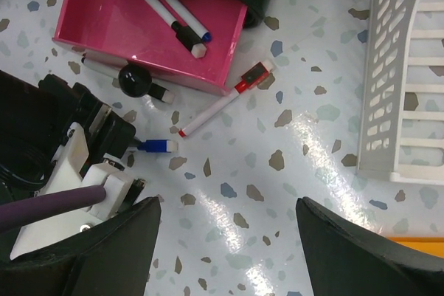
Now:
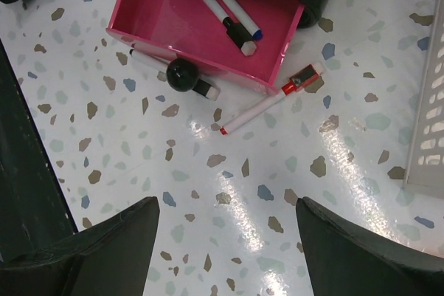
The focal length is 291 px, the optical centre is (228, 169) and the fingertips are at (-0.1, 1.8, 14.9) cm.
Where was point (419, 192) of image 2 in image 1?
[370, 176]
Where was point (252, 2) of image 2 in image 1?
[198, 5]
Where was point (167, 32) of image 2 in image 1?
[118, 39]
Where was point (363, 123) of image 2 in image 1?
[315, 115]
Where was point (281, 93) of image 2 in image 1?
[234, 92]
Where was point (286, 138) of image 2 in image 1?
[244, 135]
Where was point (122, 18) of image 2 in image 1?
[69, 27]
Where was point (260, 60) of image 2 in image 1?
[211, 62]
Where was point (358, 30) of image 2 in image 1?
[302, 27]
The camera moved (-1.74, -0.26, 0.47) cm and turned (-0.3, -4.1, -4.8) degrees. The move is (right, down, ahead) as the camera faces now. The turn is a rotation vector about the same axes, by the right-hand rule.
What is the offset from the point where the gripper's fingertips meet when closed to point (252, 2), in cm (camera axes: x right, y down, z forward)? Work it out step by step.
In image 1: (198, 5)
Lens distortion: small
With the camera's turn undone = (198, 5) rotated by (0.3, 4.1, 4.8) degrees = (233, 2)
Disparity in x = 233 - 252 = -19 px
Pixels from centre = 233 - 228 = 5 px
Depth = (focal length * move right - pixels from centre * move ahead) / disparity = (291 * (-1.74) - 5 * 0.47) / (-19) = (-506.34 - 2.35) / (-19) = -508.69 / (-19) = 26.8 cm
Right of the camera = (x - centre x) * depth / focal length = (252 - 228) * 26.8 / 291 = 2.2 cm
Down from the camera = (y - centre y) * depth / focal length = (2 - 169) * 26.8 / 291 = -15.4 cm
Offset = (right, down, depth) - fingertips = (2.2, -15.4, 26.8) - (-0.1, 1.8, 14.9) = (2.3, -17.2, 11.9) cm
Would closing now pinch that exact spot? no
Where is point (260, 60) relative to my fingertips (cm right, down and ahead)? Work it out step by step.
In image 1: (211, 62)
Lens distortion: small
With the camera's turn undone = (211, 62) rotated by (0.3, 4.1, 4.8) degrees = (241, 60)
Disparity in x = 241 - 260 = -19 px
Pixels from centre = 241 - 228 = 13 px
Depth = (focal length * move right - pixels from centre * move ahead) / disparity = (291 * (-1.74) - 13 * 0.47) / (-19) = (-506.34 - 6.11) / (-19) = -512.45 / (-19) = 27.0 cm
Right of the camera = (x - centre x) * depth / focal length = (260 - 228) * 27.0 / 291 = 3.0 cm
Down from the camera = (y - centre y) * depth / focal length = (60 - 169) * 27.0 / 291 = -10.1 cm
Offset = (right, down, depth) - fingertips = (3.0, -10.1, 27.0) - (-0.1, 1.8, 14.9) = (3.1, -11.9, 12.1) cm
Would closing now pinch that exact spot? no
